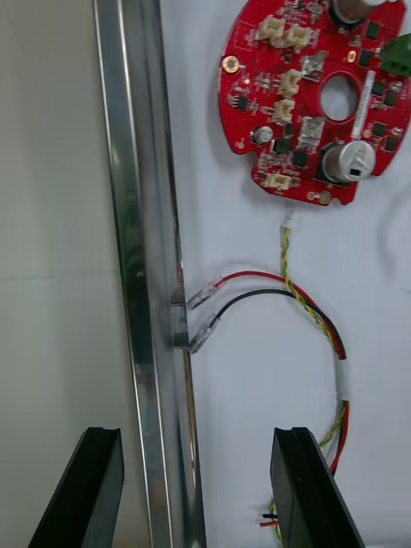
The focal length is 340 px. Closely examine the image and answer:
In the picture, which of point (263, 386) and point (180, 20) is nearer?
point (180, 20)

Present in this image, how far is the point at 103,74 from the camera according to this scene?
12.1 centimetres

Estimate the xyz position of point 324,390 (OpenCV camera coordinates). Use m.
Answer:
(0.067, 0.062, 0.179)

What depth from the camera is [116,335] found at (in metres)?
0.172

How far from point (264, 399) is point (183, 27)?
0.590ft

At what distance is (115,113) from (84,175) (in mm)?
42

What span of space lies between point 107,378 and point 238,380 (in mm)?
69

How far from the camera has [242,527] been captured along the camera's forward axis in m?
0.196

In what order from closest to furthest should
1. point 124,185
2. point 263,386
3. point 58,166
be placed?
point 124,185 < point 58,166 < point 263,386

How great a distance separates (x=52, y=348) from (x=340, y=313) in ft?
0.485

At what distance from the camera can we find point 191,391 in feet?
0.583

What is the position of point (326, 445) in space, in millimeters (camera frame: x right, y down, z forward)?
(71, 95, 186)

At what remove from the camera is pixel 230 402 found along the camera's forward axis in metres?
0.179

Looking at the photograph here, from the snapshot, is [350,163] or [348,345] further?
[348,345]

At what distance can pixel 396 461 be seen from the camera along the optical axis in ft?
0.618

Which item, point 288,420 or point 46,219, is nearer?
point 46,219

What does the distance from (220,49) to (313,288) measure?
0.383 feet

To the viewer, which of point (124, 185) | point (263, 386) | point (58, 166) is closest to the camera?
point (124, 185)

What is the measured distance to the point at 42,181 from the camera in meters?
0.157

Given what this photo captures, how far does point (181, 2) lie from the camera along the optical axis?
13.9cm

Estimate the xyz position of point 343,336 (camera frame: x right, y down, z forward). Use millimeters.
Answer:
(75, 32, 173)

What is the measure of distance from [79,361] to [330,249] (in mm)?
139

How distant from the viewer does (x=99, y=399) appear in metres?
0.179
